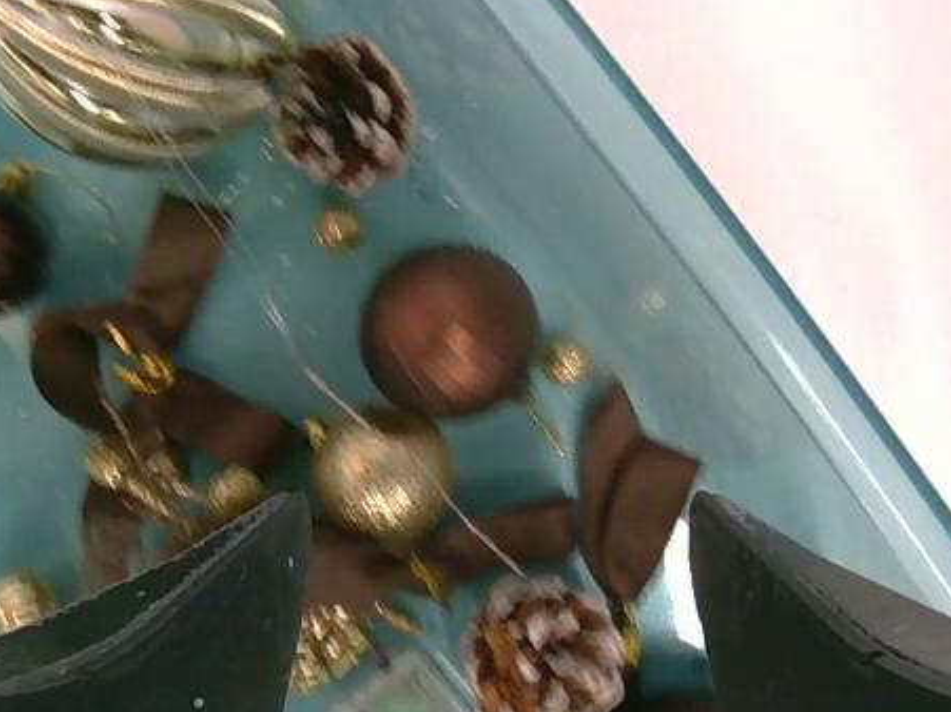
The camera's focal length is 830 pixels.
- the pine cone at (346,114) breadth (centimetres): 4
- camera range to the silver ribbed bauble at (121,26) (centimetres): 19
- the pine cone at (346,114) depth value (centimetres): 22
